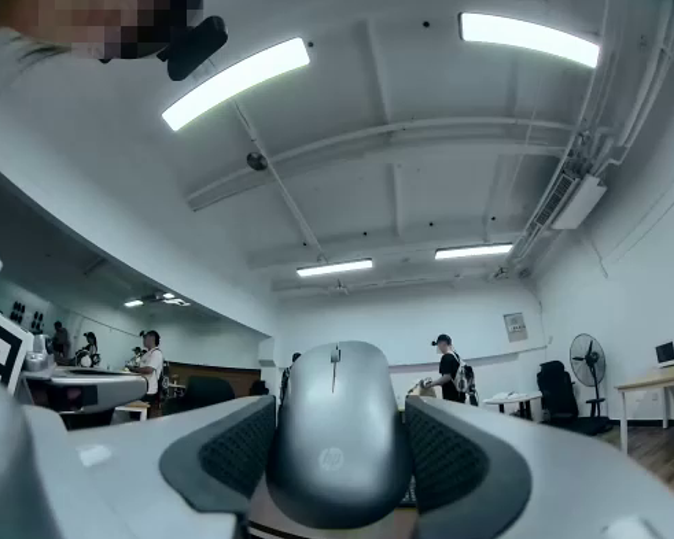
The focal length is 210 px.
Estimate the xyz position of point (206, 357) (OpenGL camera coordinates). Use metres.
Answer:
(-3.569, -2.306, -4.774)

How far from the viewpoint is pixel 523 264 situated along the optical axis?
3.712 meters

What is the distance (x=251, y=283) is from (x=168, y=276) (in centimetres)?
182.7

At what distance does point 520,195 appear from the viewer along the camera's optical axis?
2.614m

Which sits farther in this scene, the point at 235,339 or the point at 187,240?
the point at 235,339

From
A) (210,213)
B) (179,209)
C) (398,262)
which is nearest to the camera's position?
(179,209)

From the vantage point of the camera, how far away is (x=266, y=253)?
4.011m

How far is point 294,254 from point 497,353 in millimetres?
4509

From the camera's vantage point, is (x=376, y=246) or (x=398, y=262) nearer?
(x=376, y=246)

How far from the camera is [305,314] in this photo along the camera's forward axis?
4.796m

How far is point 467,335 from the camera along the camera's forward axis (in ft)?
12.064

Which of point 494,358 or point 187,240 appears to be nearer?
point 187,240

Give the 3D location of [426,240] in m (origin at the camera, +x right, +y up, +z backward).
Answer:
(1.471, 0.498, -3.297)

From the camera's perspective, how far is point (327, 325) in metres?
4.541

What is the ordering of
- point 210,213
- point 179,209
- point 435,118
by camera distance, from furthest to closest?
point 210,213
point 179,209
point 435,118

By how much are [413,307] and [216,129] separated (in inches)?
177.50

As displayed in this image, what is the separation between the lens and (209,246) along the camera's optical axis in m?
3.135

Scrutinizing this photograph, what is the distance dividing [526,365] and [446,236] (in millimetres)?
3166

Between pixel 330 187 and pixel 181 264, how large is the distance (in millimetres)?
2372

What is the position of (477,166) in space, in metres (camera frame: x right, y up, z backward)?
(1.861, 1.432, -2.385)

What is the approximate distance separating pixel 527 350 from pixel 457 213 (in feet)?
10.536

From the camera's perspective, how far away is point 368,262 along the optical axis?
3164mm

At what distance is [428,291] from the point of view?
14.138 ft
